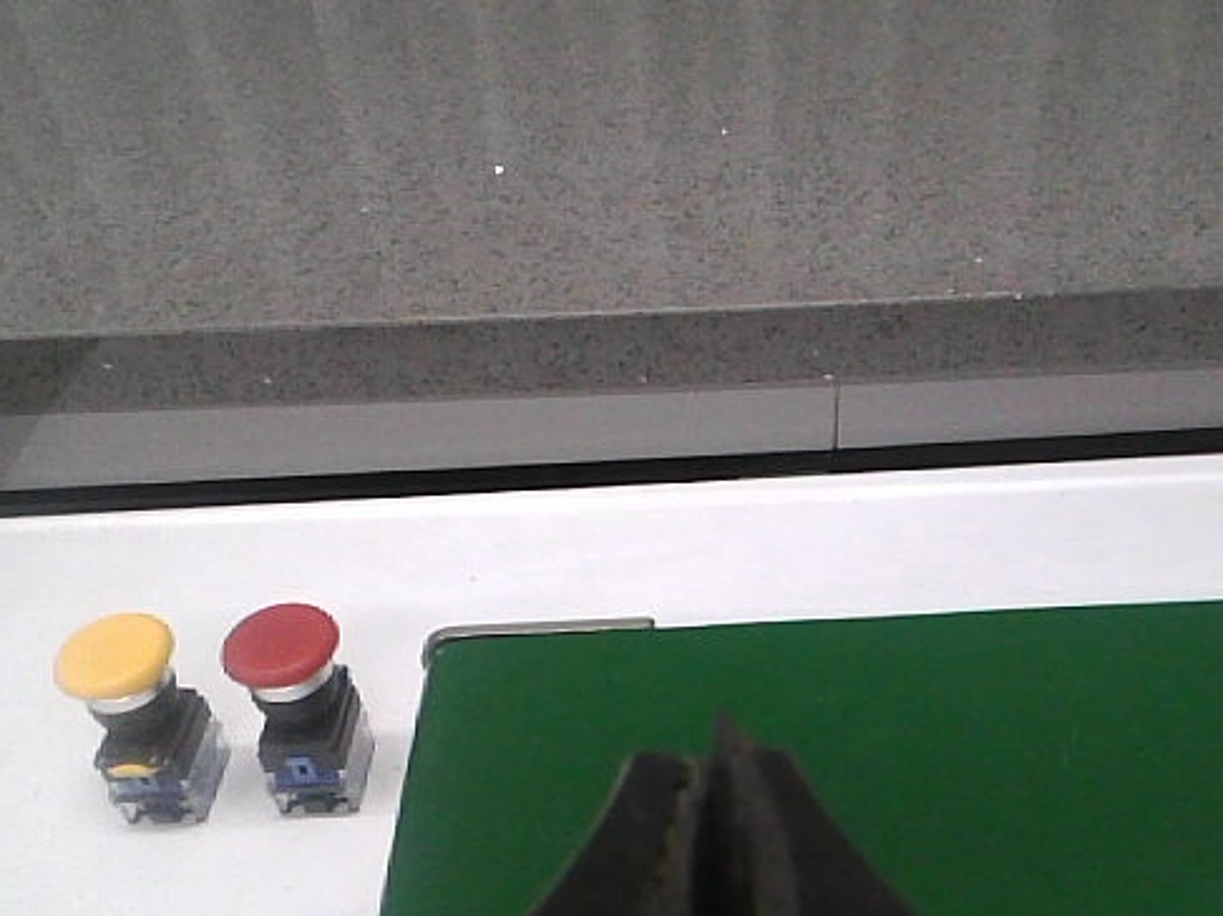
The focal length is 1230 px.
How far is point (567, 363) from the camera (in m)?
0.553
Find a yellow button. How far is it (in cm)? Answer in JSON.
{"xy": [111, 660], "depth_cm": 41.4}
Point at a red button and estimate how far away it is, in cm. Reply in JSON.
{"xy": [280, 642], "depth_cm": 41.8}
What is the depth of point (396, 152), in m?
0.673
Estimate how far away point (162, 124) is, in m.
0.708
